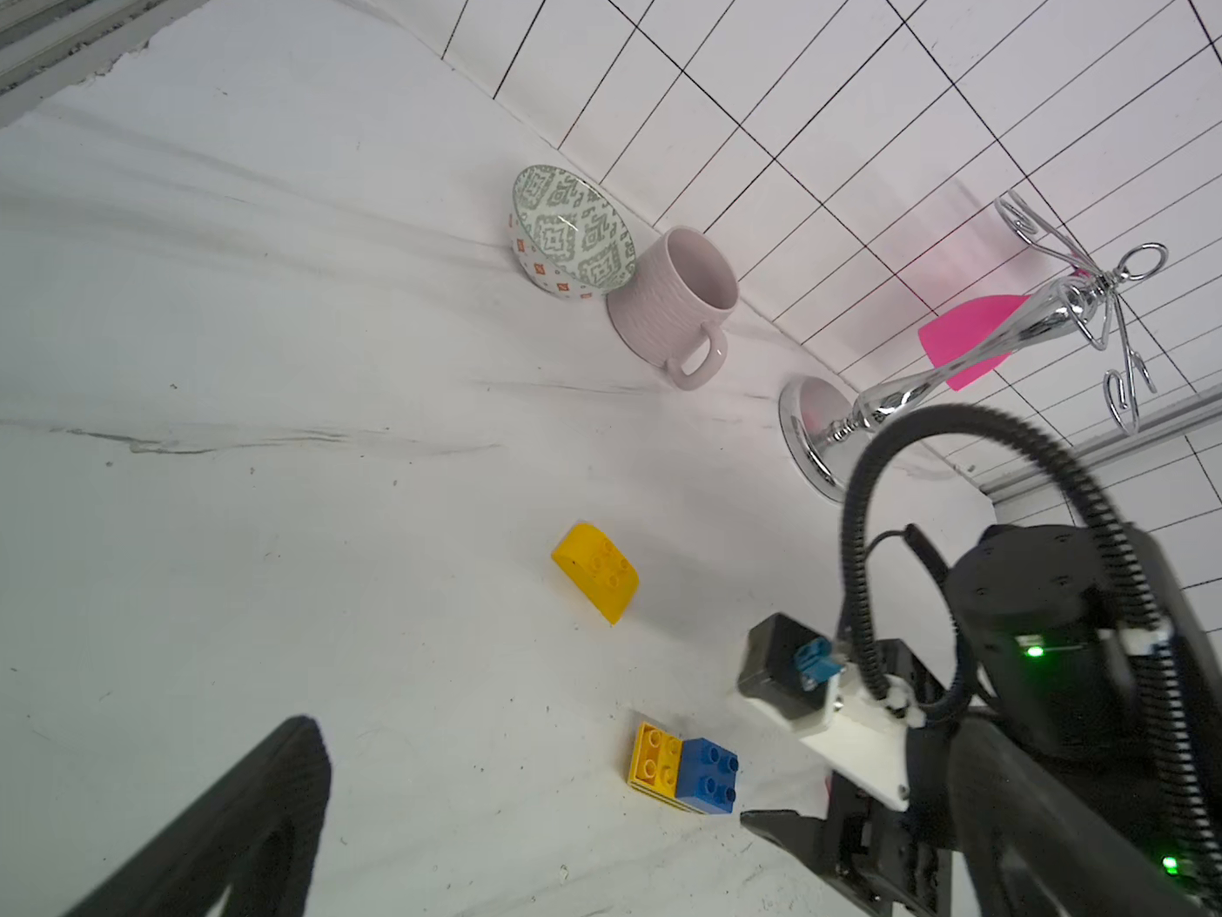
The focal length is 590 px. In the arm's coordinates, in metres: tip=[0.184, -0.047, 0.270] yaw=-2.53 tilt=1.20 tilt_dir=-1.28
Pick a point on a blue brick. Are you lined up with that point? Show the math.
Blue brick: pixel (710, 764)
Going straight down, the gripper lands at: (275, 818)
Gap right in the picture ≈ 0.225 m
Gap up in the picture ≈ 0.032 m
Picture right, in the arm's axes = (cos(yaw), sin(yaw)) = (cos(-2.53), sin(-2.53)) = (-0.819, -0.574)
Picture up, in the arm's axes = (-sin(yaw), cos(yaw)) = (0.574, -0.819)
Move = gap right × picture right + gap up × picture up = 0.225 × (-0.819, -0.574) + 0.032 × (0.574, -0.819) = (-0.166, -0.155) m
Target = tip + move = (0.184, -0.047) + (-0.166, -0.155) = (0.018, -0.202) m
Length of the move = √((-0.166)² + (-0.155)²) = 0.227 m
Lined up (within 0.02 m)? 0.227 ≥ 0.02, so no
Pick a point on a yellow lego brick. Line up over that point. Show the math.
Yellow lego brick: pixel (588, 556)
Going straight down, the gripper lands at: (275, 818)
Gap right in the picture ≈ 0.142 m
Gap up in the picture ≈ 0.143 m
Picture right, in the arm's axes = (cos(yaw), sin(yaw)) = (cos(-2.53), sin(-2.53)) = (-0.819, -0.574)
Picture up, in the arm's axes = (-sin(yaw), cos(yaw)) = (0.574, -0.819)
Move = gap right × picture right + gap up × picture up = 0.142 × (-0.819, -0.574) + 0.143 × (0.574, -0.819) = (-0.034, -0.199) m
Target = tip + move = (0.184, -0.047) + (-0.034, -0.199) = (0.150, -0.246) m
Length of the move = √((-0.034)² + (-0.199)²) = 0.202 m
Lined up before moving (within 0.02 m)? 0.202 ≥ 0.02, so no
